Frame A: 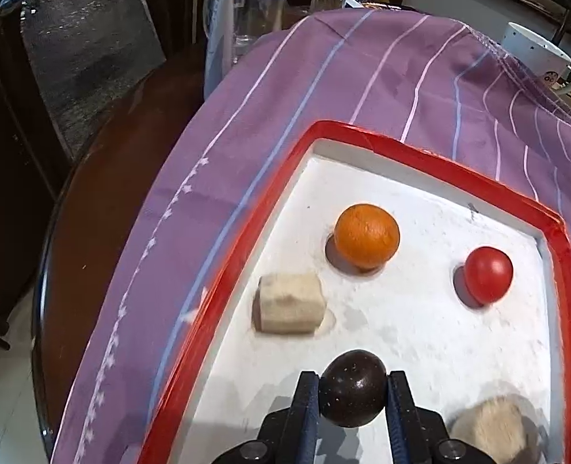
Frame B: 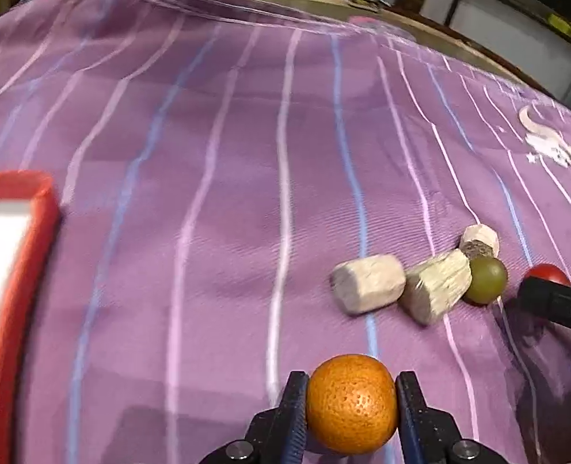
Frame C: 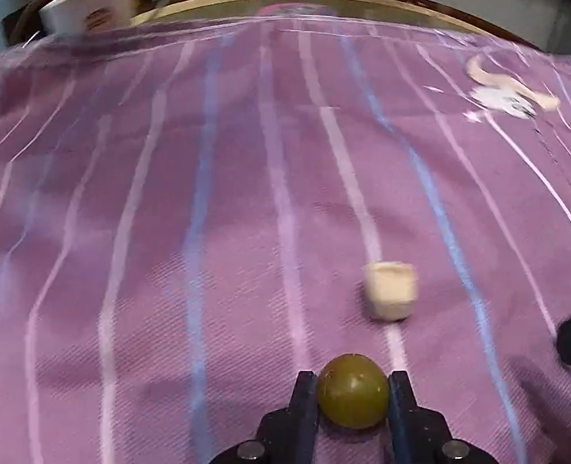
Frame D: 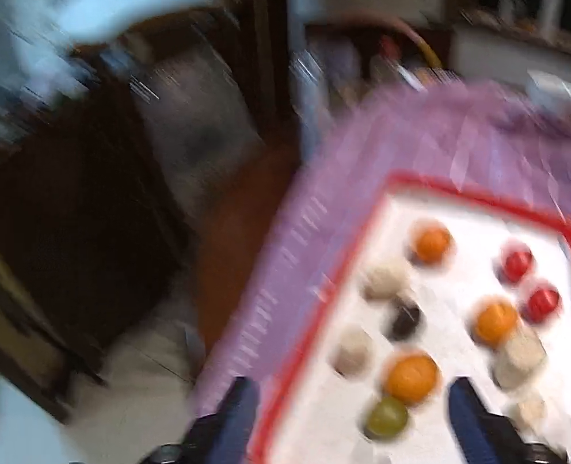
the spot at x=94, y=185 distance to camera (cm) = 93.8
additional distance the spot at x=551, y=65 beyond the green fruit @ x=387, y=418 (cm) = 95.2
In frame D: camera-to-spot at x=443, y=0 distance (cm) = 125.2
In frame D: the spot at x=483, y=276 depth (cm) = 26.4
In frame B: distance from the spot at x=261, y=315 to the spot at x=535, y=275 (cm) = 14.5
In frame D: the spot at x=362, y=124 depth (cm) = 40.1
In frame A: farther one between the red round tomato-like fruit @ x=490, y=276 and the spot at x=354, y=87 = spot at x=354, y=87
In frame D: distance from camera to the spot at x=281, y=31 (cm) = 155.0
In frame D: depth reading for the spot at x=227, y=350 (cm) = 27.4
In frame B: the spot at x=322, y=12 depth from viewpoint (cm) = 45.7
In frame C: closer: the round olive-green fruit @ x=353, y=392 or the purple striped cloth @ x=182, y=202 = round olive-green fruit
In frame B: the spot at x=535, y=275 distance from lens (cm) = 15.4
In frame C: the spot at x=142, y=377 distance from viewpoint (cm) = 13.1
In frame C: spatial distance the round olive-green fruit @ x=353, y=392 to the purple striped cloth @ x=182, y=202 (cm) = 13.4
